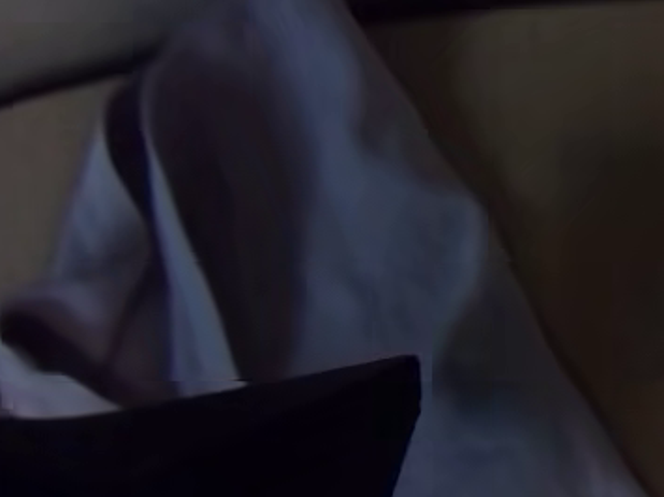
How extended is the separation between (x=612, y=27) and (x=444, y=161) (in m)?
0.048

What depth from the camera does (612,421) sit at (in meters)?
0.108

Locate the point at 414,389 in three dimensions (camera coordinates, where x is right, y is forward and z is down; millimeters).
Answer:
(14, 115, 26)

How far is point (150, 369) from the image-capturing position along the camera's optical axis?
139mm

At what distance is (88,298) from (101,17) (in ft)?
0.257

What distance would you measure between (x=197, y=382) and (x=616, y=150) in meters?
0.099

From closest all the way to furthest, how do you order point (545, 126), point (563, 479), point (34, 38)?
point (563, 479)
point (545, 126)
point (34, 38)

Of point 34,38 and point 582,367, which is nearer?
point 582,367

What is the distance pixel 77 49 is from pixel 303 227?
102 millimetres

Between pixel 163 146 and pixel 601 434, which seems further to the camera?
pixel 163 146

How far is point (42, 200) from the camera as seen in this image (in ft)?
0.548

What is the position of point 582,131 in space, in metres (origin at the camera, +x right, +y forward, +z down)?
(0.050, 0.121, -0.024)

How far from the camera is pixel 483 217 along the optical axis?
0.121 m

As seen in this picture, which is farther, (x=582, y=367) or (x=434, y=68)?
(x=434, y=68)

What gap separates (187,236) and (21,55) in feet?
0.336

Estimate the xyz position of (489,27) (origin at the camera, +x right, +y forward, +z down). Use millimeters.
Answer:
(33, 134, -49)

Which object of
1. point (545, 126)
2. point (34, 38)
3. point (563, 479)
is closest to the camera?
point (563, 479)

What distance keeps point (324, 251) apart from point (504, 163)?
0.041 meters

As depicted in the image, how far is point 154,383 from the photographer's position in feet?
0.453

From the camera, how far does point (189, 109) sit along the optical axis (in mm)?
141

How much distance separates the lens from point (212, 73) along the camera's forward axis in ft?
0.467

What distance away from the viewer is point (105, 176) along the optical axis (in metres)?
0.145

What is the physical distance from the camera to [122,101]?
0.149 meters
